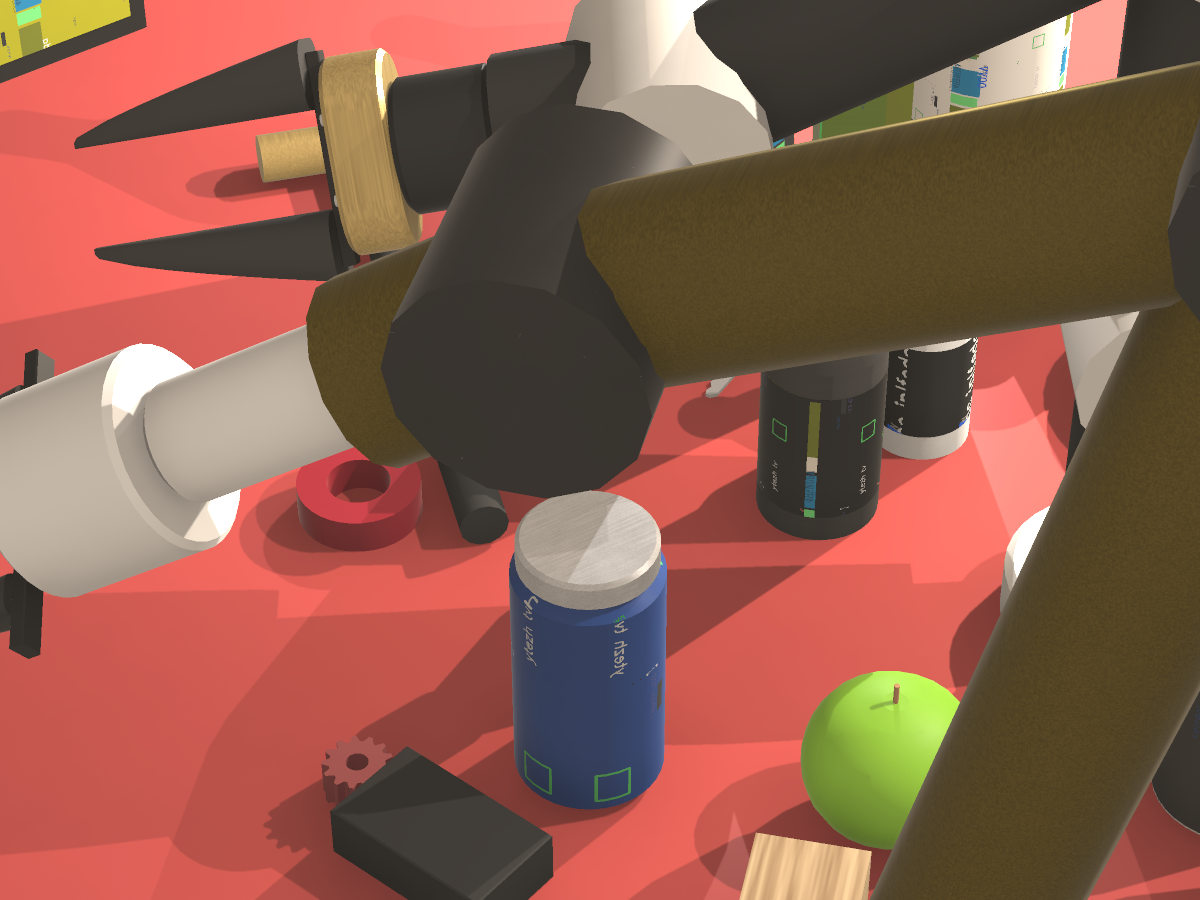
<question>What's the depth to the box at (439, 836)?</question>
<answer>Close to 1.40 m.</answer>
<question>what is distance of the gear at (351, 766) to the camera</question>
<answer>It's 1.45 m away.</answer>
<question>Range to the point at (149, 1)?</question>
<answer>It's roughly 1.94 m from the lens.</answer>
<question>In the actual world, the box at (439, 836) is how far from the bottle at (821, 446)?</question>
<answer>Straight line: 0.28 m.</answer>
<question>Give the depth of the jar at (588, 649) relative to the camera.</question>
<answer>That's 1.37 m.</answer>
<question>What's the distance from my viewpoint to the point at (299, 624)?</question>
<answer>Depth: 1.54 m.</answer>
